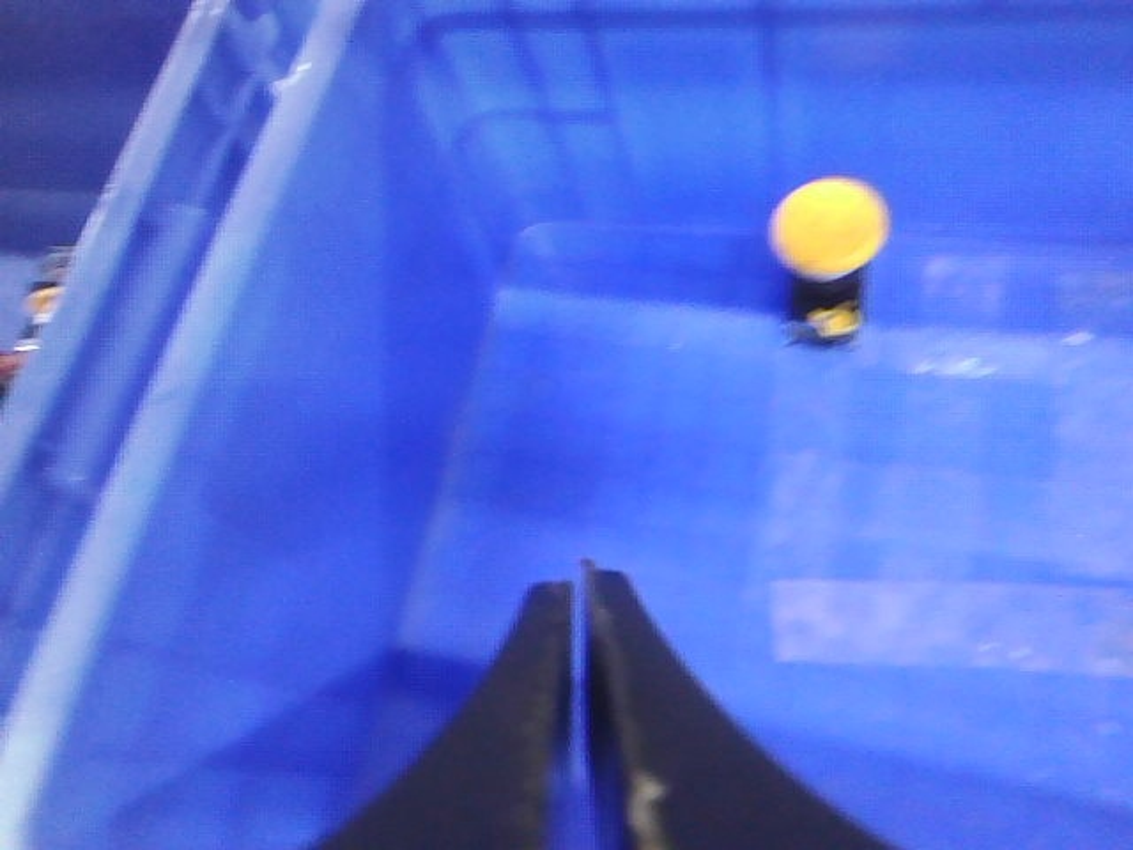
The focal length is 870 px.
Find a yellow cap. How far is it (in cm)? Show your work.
Location: (832, 222)
Edges: (770, 228), (887, 228)
Span in pixels = 887 - 770 = 117 px
Physical span ≈ 4.0 cm
Depth = focal length * physical span / span in pixels = 870 * 4.0 / 117 = 29.7 cm
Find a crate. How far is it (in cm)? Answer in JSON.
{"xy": [415, 337], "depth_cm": 35.7}
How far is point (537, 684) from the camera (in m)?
0.086
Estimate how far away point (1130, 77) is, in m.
0.283
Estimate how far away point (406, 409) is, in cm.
35.7
